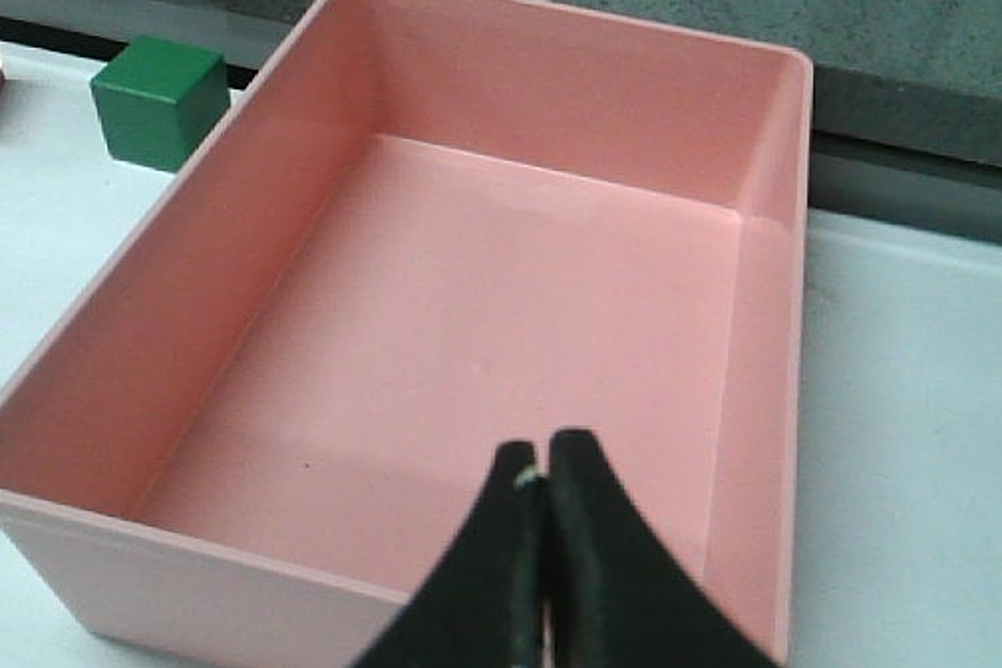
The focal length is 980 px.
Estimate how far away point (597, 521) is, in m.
0.090
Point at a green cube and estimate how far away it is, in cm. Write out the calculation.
Position in the image: (162, 96)
Endpoints: (142, 164), (171, 43)
Size in the image = sqrt((171 - 142)**2 + (164 - 43)**2) = 124 px
True size ~ 6.7 cm
Distance from the camera = focal length * true size / size in the image = 980 * 6.7 / 124 = 53.0 cm
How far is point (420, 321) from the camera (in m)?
0.460
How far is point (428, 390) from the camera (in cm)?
43.2
